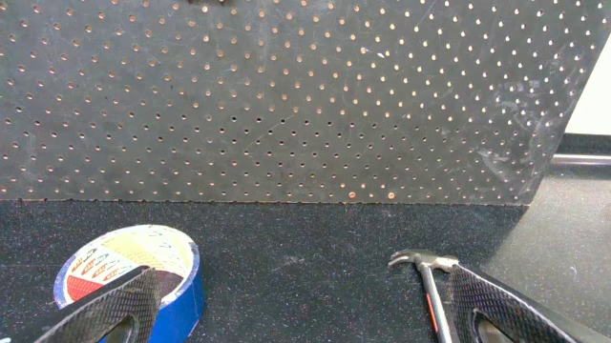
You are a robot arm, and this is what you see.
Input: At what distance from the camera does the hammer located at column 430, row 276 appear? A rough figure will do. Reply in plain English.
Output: 0.29 m from the camera.
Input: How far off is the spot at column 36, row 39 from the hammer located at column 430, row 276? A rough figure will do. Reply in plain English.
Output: About 0.42 m apart.
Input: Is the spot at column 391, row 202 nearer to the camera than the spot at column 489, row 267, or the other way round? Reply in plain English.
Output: The spot at column 489, row 267, I think.
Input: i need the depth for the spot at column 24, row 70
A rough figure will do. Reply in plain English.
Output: It's about 0.29 m away.
